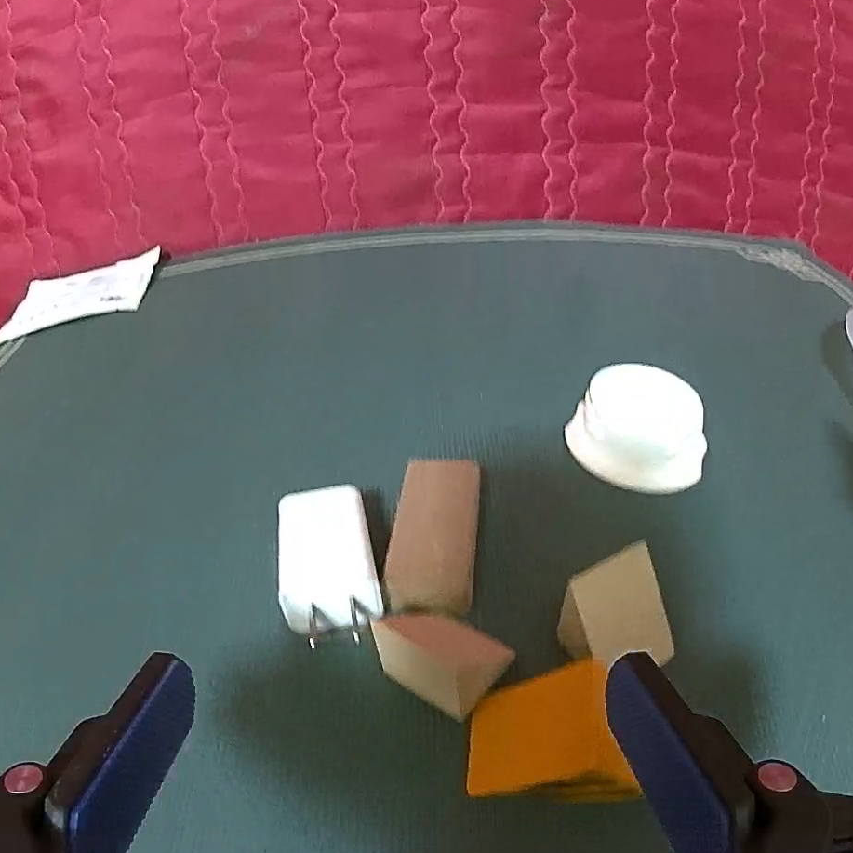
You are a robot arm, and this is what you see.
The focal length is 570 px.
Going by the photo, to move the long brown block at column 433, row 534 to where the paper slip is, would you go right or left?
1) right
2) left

2

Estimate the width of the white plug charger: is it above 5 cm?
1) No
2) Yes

1

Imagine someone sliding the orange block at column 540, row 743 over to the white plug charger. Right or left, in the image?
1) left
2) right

1

